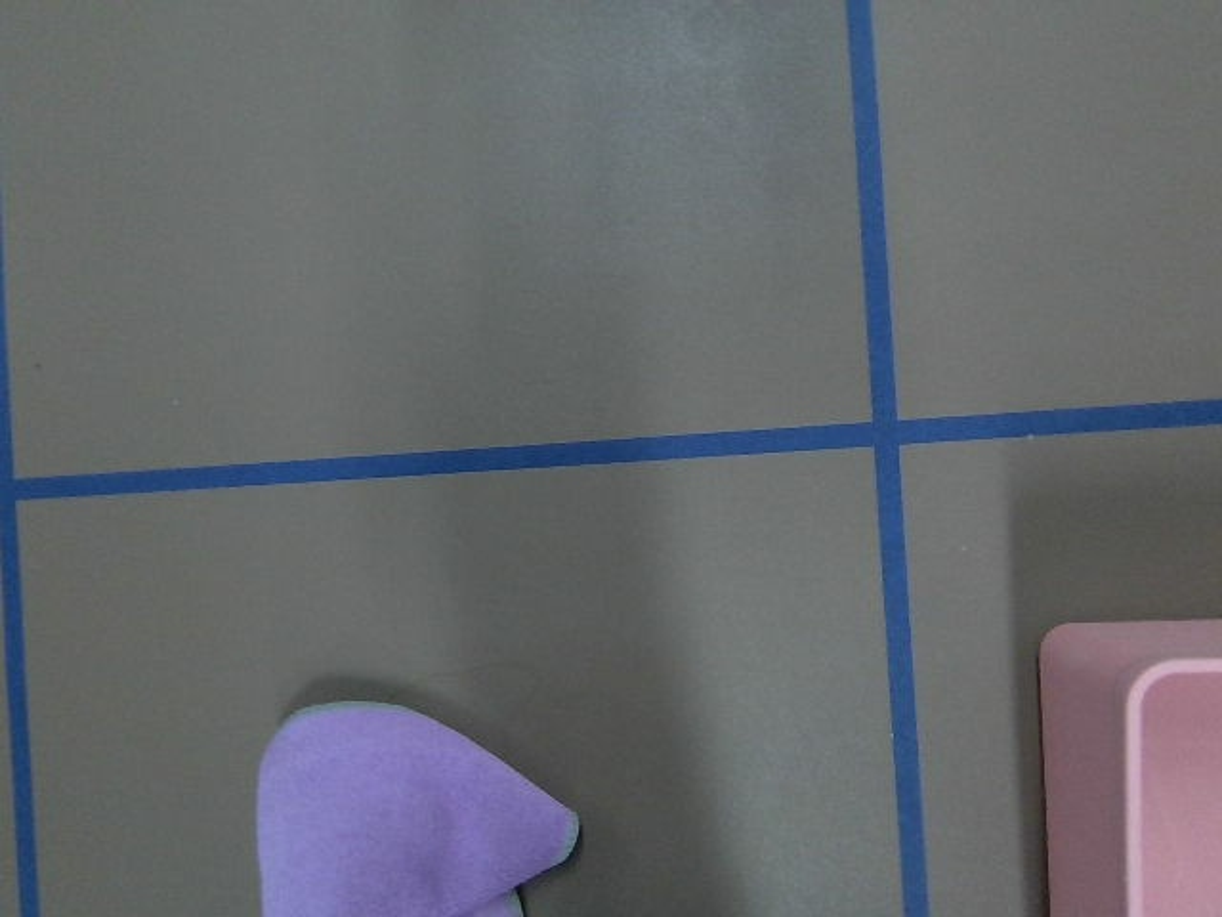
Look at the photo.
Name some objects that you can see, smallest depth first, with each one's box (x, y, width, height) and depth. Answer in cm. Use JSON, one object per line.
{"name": "pink plastic bin", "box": [1041, 621, 181, 296], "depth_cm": 25.9}
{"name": "purple cloth", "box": [258, 703, 319, 214], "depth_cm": 34.2}

